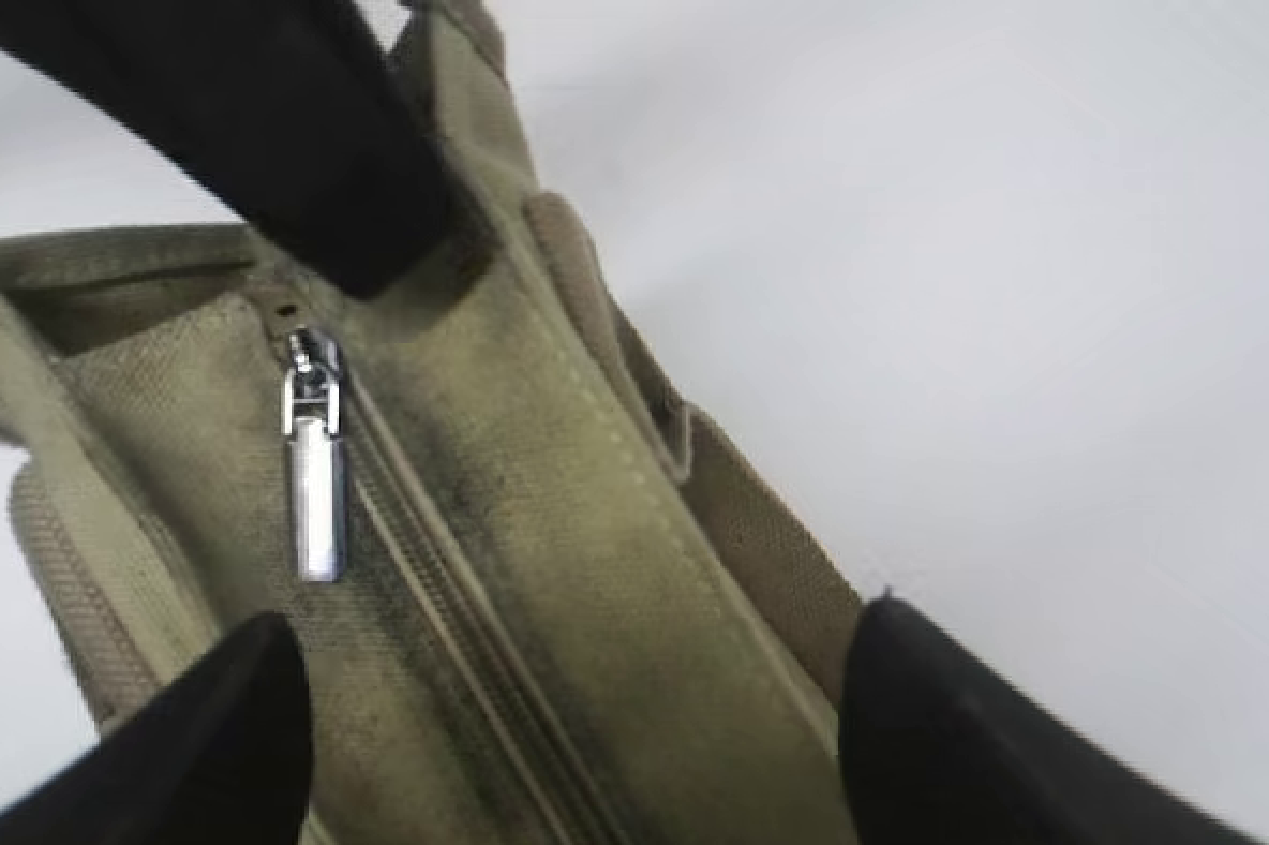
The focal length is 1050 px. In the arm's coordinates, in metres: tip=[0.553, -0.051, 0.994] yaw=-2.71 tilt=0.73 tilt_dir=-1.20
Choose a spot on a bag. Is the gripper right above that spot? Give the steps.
Bag: pixel (408, 440)
Going straight down, the gripper lands at: (559, 721)
Offset right in the image ≈ -0.023 m
Offset up in the image ≈ 0.040 m
Image right, in the arm's axes = (cos(yaw), sin(yaw)) = (cos(-2.71), sin(-2.71)) = (-0.908, -0.418)
Image up, in the arm's axes = (-sin(yaw), cos(yaw)) = (0.418, -0.908)
Move = offset right × image right + offset up × image up = -0.023 × (-0.908, -0.418) + 0.040 × (0.418, -0.908) = (0.038, -0.027) m
Goal = tip + move = (0.553, -0.051) + (0.038, -0.027) = (0.591, -0.078) m
Distance to move = √(0.038² + (-0.027)²) = 0.047 m
Lined up (within 0.02 m)? 0.047 ≥ 0.02, so no
